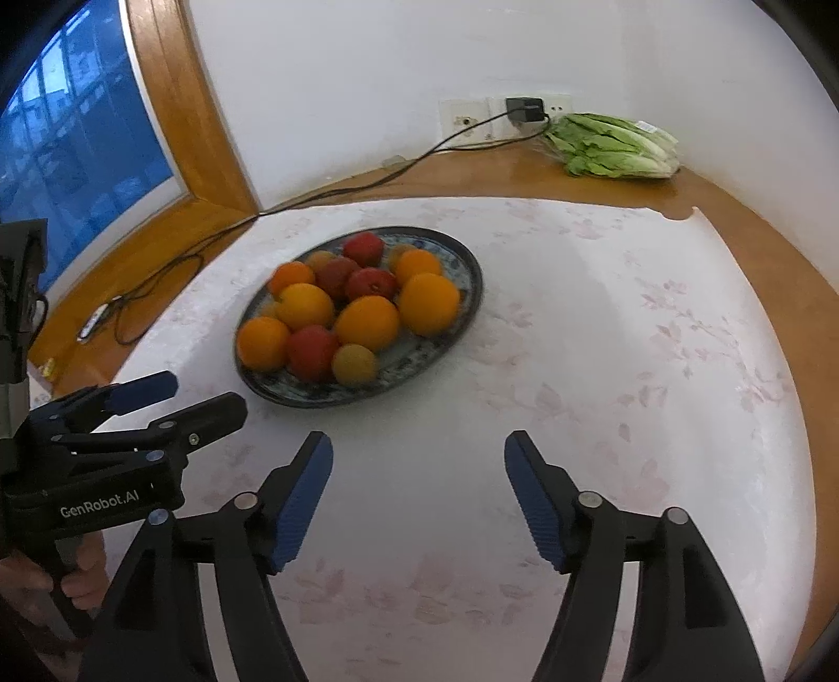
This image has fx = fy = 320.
1. On the screen, to get to the dark blue patterned plate seen at 412,353, which vertical direction does the red apple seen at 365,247 need to take? Return JSON.
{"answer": "down"}
2. Please state how far the dark blue patterned plate seen at 412,353 has to travel left/right, up/down and forward/back, in directions relative to the camera, to get to the small yellow fruit seen at 354,363. Use centimetres. Use signs: + is right and down and forward. Return JSON.
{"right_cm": -2.8, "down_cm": 0.5, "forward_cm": -2.1}
3. Would you say the small yellow fruit seen at 354,363 is narrower than 1 centimeter? Return JSON.
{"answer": false}
